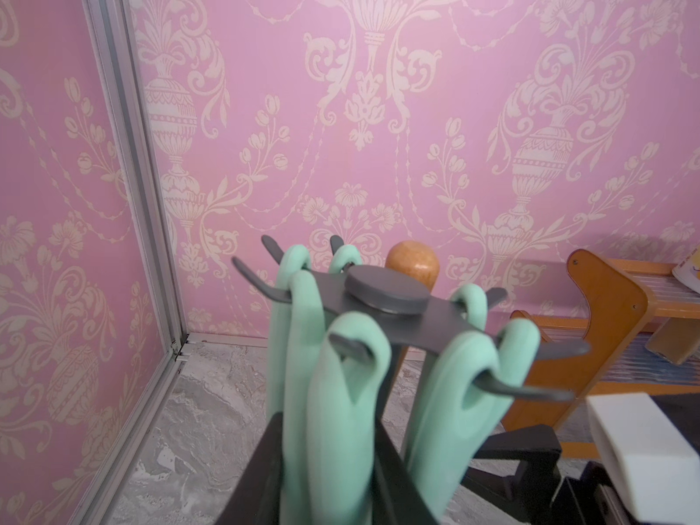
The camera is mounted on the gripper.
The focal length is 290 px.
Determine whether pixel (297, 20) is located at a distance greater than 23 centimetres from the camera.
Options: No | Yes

Yes

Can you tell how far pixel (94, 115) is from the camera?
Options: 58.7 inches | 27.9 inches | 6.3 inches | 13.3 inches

13.3 inches

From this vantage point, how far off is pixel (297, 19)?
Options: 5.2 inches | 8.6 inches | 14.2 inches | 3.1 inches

14.2 inches

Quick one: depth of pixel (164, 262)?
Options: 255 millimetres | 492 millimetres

492 millimetres

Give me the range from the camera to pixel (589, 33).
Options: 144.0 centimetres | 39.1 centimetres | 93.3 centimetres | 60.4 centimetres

39.1 centimetres

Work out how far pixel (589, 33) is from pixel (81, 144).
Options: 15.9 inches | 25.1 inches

25.1 inches

